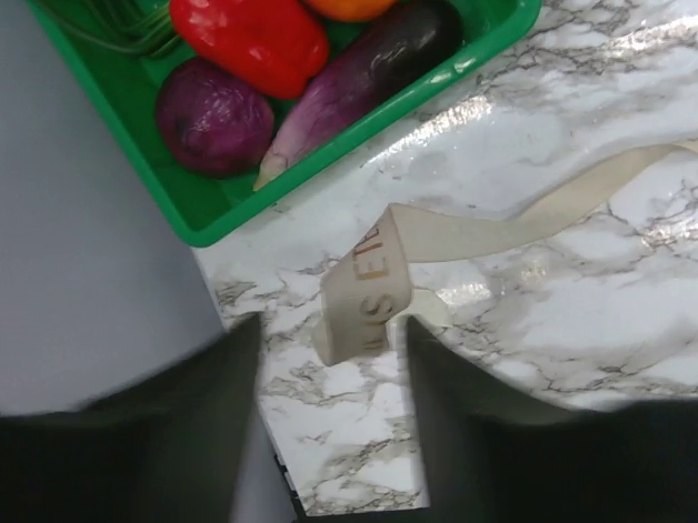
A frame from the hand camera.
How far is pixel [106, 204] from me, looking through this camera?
About 31.8 cm from the camera.
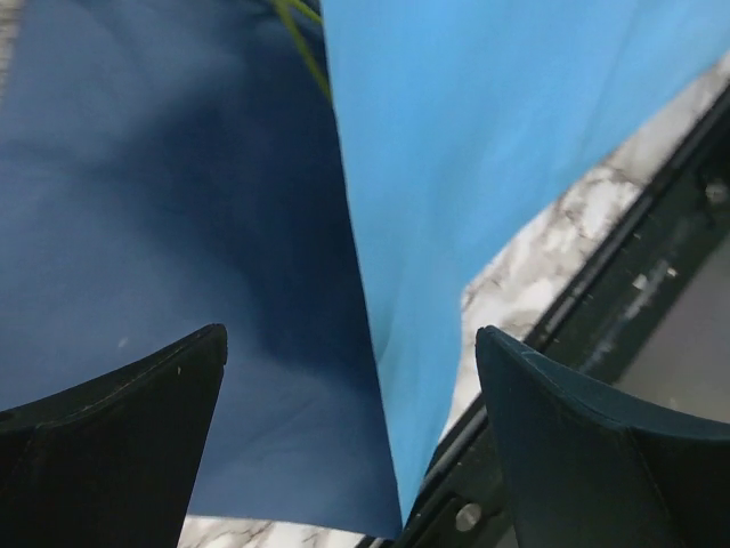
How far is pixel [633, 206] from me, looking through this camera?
About 43.2 cm from the camera.
